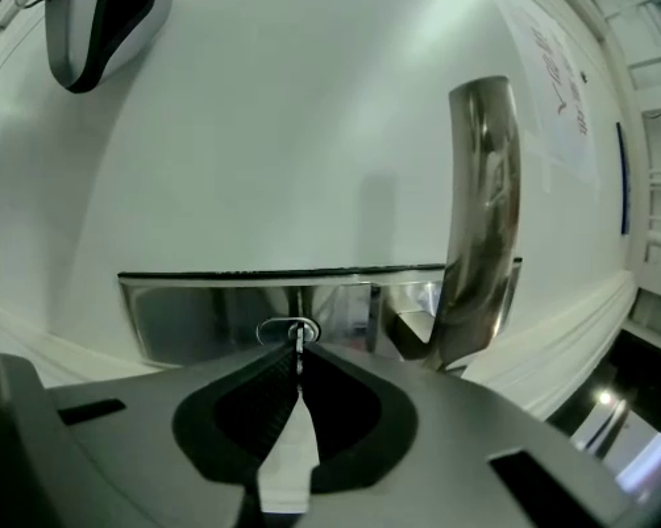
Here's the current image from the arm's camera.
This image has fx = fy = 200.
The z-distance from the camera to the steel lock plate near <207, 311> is 112 mm.
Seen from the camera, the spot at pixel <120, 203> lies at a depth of 90 mm.
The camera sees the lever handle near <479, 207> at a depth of 65 mm.
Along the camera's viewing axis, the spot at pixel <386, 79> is 101 mm out.
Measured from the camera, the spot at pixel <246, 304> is 115 mm away.
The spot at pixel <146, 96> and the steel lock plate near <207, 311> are 159 mm apart.
